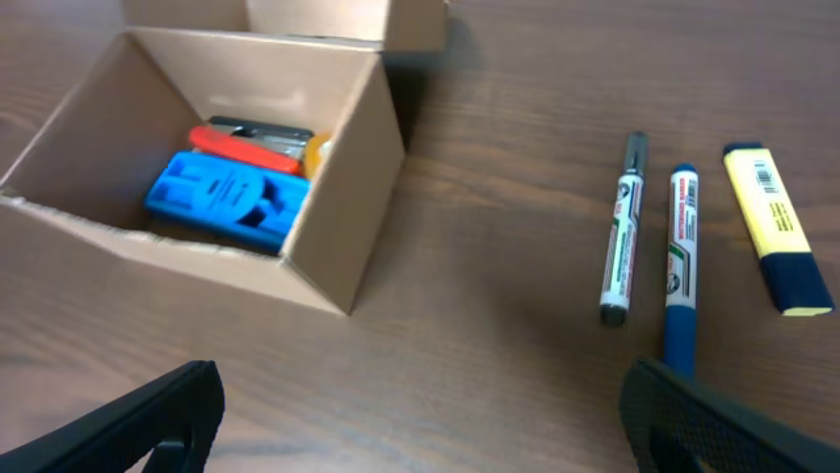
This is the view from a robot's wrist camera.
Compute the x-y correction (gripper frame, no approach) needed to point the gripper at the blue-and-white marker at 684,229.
16.5 centimeters right, then 3.4 centimeters down

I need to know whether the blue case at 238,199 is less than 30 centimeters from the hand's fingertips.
yes

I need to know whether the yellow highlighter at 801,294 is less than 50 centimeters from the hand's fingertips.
yes

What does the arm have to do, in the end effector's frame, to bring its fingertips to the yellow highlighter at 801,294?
21.1 centimeters right, then 5.5 centimeters down, then 12.7 centimeters forward

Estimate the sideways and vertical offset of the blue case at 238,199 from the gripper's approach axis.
12.7 centimeters left, then 3.1 centimeters down

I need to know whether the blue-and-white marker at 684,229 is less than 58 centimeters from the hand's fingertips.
yes

